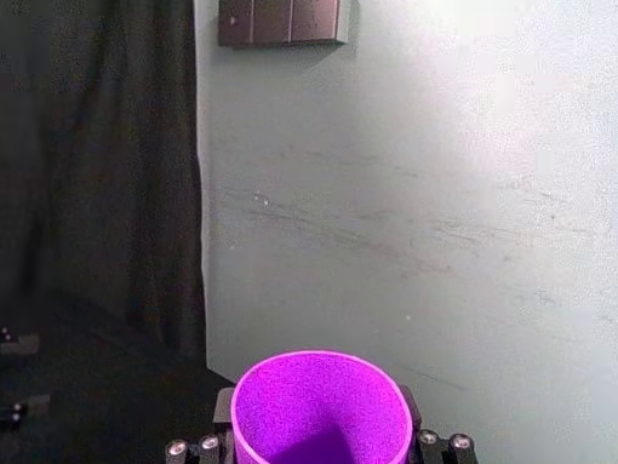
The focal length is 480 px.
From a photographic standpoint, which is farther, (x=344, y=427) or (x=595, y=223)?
(x=595, y=223)

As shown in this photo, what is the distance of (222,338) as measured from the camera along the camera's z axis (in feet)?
3.550

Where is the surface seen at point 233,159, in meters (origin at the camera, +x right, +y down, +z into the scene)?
(-0.155, -0.149, 0.968)

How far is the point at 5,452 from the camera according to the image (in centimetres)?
48.2

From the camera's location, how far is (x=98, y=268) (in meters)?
0.927

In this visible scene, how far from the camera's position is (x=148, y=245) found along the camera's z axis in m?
0.972

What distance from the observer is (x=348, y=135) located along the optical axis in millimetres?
807

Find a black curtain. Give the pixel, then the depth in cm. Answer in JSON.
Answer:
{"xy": [41, 133], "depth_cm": 81.5}

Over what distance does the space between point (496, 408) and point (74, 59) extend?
3.004 feet

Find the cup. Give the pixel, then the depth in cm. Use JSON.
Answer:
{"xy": [318, 422], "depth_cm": 16.2}

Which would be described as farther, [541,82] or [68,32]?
[68,32]

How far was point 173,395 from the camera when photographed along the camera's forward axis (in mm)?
594

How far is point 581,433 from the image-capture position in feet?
2.228

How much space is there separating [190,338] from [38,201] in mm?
428

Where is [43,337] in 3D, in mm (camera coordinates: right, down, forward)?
(-404, 160, 699)

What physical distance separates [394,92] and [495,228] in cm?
25.6

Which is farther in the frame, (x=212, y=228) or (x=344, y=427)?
(x=212, y=228)

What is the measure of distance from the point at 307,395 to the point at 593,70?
0.614 meters

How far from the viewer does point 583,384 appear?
2.183ft
